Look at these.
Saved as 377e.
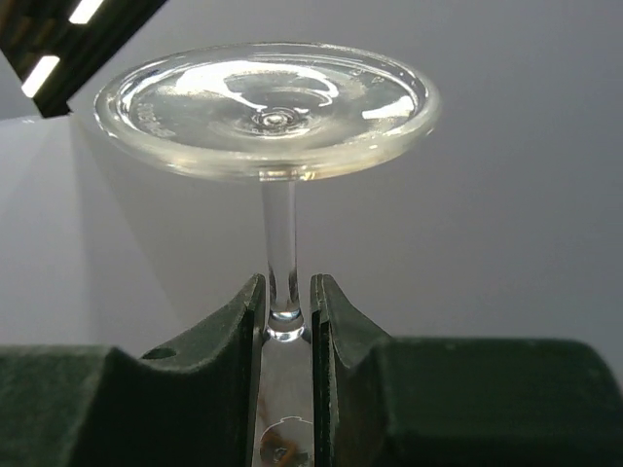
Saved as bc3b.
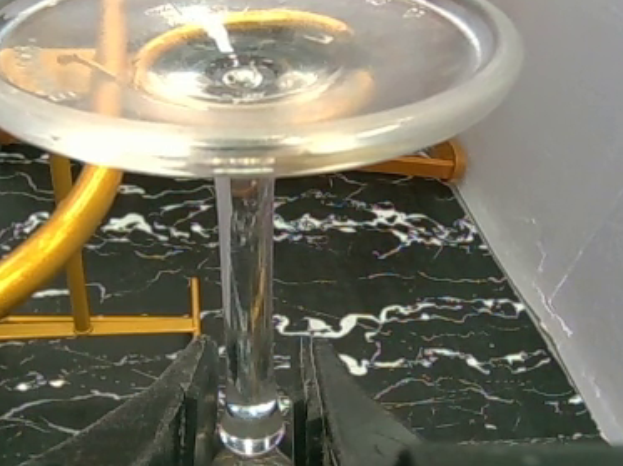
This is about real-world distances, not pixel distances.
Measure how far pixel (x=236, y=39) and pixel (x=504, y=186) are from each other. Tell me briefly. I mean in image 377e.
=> 423 millimeters or so.
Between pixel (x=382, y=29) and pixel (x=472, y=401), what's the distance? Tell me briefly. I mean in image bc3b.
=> Estimated: 446 millimeters.
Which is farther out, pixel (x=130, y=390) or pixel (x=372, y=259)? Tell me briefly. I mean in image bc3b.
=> Pixel (x=372, y=259), it's more distant.
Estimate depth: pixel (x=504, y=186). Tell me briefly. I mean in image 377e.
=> About 439 millimeters from the camera.
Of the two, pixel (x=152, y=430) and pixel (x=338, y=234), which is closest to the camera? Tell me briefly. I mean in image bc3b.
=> Looks like pixel (x=152, y=430).
